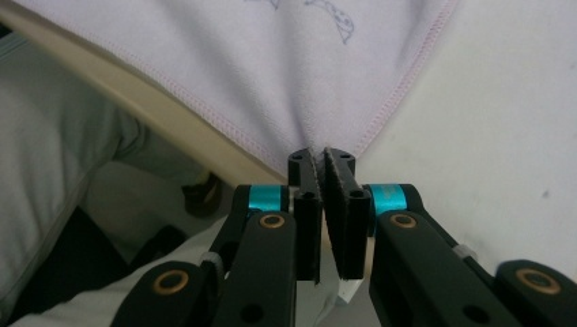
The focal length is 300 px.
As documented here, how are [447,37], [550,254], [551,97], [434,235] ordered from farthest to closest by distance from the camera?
[447,37], [551,97], [550,254], [434,235]

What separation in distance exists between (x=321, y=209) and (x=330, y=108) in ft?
0.201

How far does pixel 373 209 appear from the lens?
79mm

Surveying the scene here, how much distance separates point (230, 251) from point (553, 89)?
0.169 metres

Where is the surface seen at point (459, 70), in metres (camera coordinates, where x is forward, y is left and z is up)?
(0.150, -0.087, 0.047)

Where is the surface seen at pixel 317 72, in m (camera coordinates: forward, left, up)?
(0.147, -0.015, 0.045)

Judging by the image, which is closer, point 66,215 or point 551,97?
point 551,97

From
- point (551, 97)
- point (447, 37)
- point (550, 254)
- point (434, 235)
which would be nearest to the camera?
point (434, 235)

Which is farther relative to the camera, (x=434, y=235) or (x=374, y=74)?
(x=374, y=74)

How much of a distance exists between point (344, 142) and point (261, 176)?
39mm

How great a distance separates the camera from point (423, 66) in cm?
15.2

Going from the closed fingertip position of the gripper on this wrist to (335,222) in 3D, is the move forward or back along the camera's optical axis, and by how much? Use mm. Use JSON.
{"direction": "back", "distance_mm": 26}

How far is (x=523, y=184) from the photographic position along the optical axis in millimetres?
120

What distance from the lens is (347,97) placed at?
0.144m

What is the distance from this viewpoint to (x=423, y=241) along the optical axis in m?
0.062

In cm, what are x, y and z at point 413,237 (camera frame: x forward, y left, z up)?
(6.4, -2.7, -1.6)

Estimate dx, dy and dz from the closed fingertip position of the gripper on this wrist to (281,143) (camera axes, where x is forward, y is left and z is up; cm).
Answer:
(1.5, 1.2, 1.5)

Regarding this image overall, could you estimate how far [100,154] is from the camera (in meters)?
0.314

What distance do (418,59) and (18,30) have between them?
0.241 metres

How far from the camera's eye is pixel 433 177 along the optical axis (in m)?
0.123

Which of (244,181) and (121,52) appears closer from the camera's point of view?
(244,181)

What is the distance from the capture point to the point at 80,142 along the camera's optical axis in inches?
11.65

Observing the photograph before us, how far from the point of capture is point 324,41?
0.509 feet

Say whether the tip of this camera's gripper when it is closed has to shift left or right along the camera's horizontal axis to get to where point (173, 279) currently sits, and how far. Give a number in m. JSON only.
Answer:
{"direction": "left", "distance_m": 0.031}

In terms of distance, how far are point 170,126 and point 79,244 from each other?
255 mm

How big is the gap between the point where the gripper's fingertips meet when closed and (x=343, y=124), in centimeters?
3.1

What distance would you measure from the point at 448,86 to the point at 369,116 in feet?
0.158
